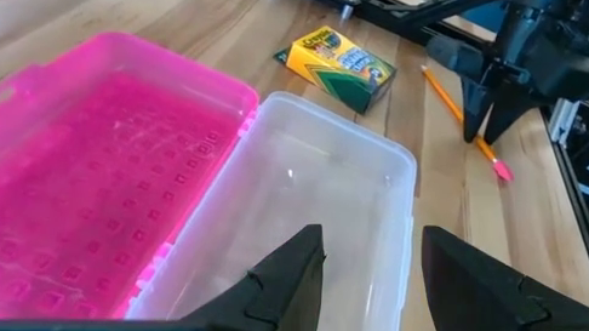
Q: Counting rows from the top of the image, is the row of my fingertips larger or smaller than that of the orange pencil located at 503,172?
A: larger
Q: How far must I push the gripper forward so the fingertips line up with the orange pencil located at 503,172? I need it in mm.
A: 298 millimeters
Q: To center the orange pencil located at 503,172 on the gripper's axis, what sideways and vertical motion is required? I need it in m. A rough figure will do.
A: 0.16 meters to the right, 0.08 meters down
